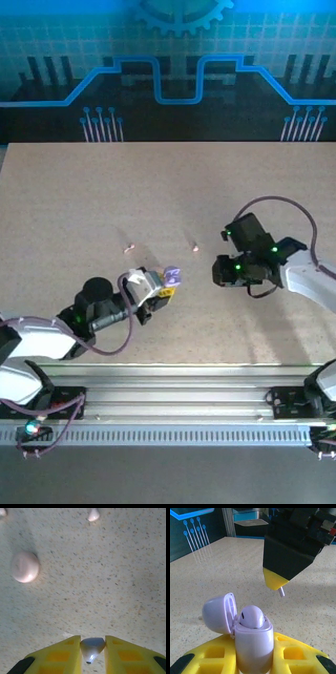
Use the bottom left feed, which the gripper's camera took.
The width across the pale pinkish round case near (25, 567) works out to 46 millimeters.
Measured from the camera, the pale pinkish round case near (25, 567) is 198 millimeters away.
